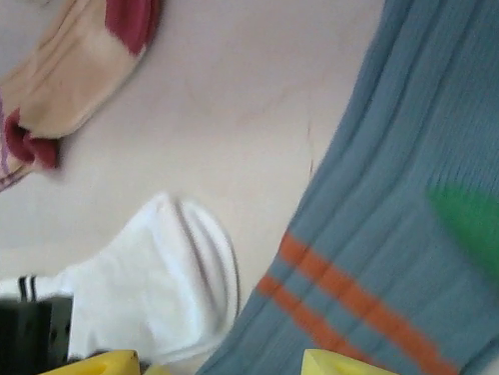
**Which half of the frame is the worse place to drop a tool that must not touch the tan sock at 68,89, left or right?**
Left.

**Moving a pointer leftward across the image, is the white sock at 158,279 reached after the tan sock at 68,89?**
No.

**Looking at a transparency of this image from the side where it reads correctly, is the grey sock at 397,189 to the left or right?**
Right.

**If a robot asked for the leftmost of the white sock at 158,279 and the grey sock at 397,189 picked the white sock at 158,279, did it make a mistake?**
No.

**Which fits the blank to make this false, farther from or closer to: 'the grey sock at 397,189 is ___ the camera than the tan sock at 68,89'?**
Farther from.

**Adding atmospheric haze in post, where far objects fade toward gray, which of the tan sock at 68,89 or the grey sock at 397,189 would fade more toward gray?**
The tan sock.

